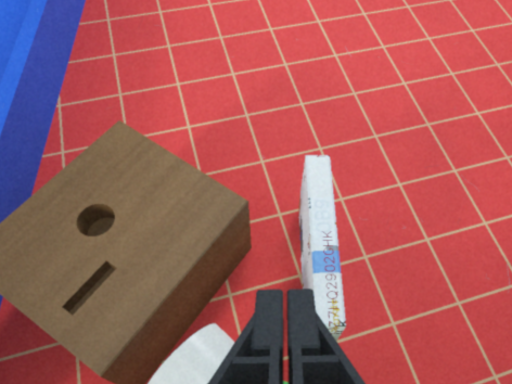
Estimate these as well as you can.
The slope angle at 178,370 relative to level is 10°.
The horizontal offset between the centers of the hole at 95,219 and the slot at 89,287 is 2.3 centimeters.
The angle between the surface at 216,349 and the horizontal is 36°.
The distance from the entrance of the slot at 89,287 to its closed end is 0.6 centimeters.
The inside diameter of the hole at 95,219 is 1.2 centimeters.
